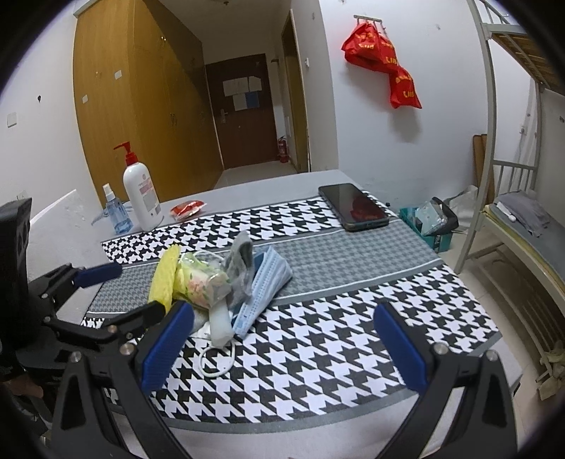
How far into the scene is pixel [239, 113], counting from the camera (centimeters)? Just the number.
322
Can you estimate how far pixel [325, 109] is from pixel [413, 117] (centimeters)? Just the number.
62
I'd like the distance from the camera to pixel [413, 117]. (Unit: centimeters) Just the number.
110
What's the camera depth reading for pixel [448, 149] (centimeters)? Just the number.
123
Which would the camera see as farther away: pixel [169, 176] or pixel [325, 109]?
pixel [169, 176]
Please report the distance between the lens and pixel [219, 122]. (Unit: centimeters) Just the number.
327
